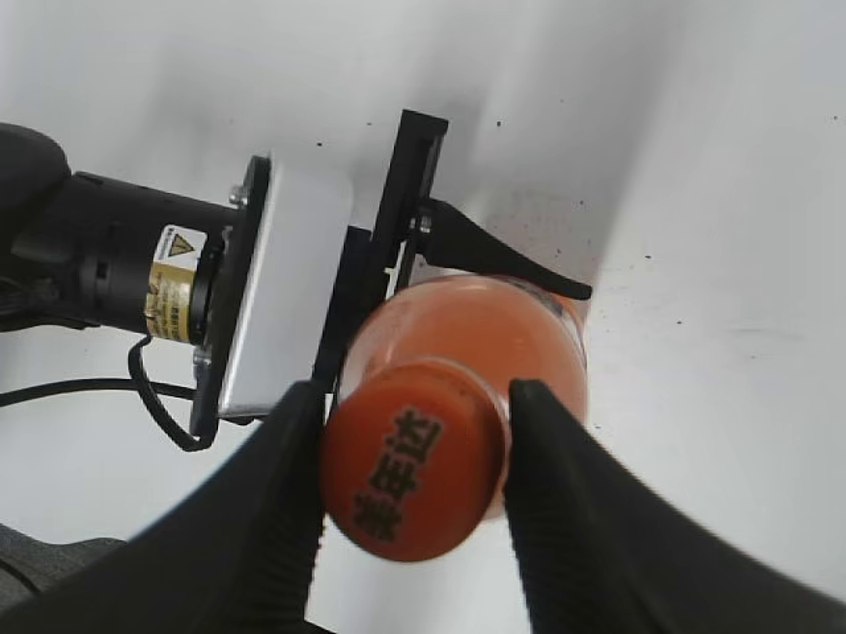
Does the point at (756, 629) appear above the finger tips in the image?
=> No.
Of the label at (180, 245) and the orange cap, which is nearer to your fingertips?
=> The closer one is the orange cap.
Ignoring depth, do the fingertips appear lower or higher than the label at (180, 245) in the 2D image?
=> The fingertips are lower in the 2D image.
